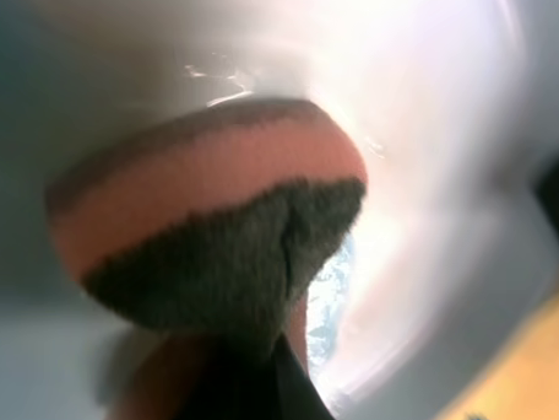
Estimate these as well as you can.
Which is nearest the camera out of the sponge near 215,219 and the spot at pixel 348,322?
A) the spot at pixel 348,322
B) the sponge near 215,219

B

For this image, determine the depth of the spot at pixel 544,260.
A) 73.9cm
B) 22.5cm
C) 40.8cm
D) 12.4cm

D

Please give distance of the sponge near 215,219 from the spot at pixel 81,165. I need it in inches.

1.1in

